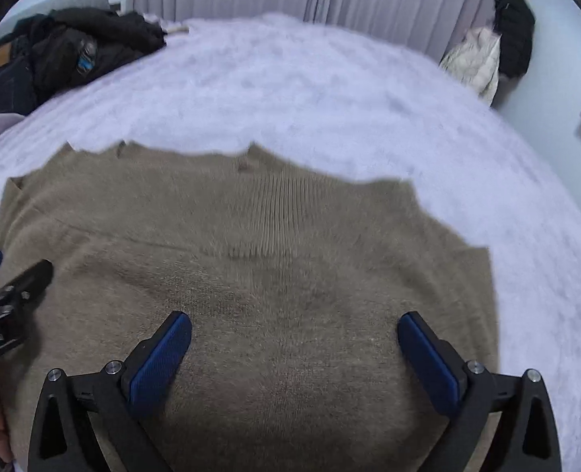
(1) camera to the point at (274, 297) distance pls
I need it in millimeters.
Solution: 116 millimeters
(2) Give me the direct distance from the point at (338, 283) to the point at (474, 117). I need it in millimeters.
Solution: 519 millimeters
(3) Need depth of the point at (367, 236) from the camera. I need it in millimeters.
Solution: 146 millimeters
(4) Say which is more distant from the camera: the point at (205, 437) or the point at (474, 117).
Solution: the point at (474, 117)
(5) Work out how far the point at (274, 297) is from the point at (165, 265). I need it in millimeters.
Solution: 59 millimeters
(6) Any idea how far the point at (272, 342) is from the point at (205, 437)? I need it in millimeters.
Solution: 53 millimeters
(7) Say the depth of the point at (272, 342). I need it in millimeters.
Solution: 102 millimeters
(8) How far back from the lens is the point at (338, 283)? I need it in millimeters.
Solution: 123 millimeters
